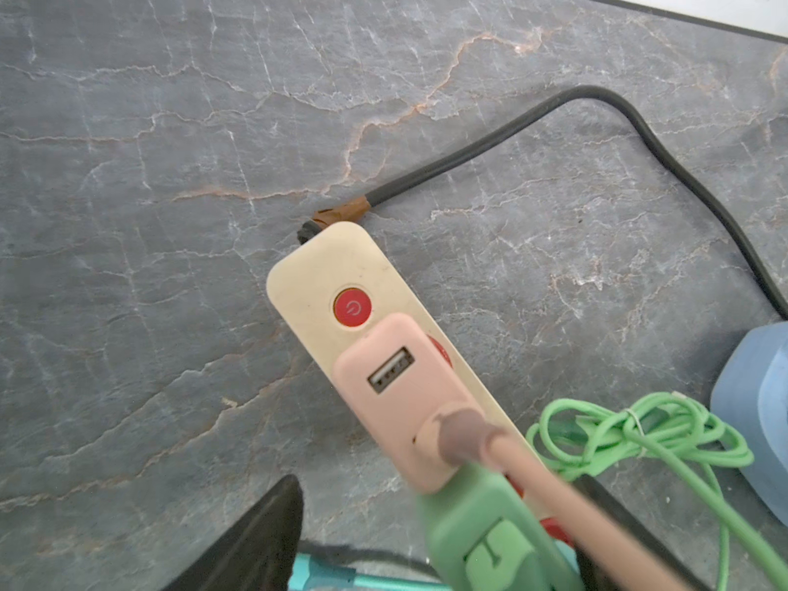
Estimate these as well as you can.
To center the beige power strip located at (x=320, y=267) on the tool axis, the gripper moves 5 centimetres to the left and 4 centimetres up.
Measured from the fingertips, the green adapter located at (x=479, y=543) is 2 centimetres away.
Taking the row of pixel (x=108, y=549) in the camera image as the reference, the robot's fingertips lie above it.
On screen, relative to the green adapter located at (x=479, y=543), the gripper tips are higher.
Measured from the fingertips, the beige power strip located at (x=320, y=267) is 9 centimetres away.
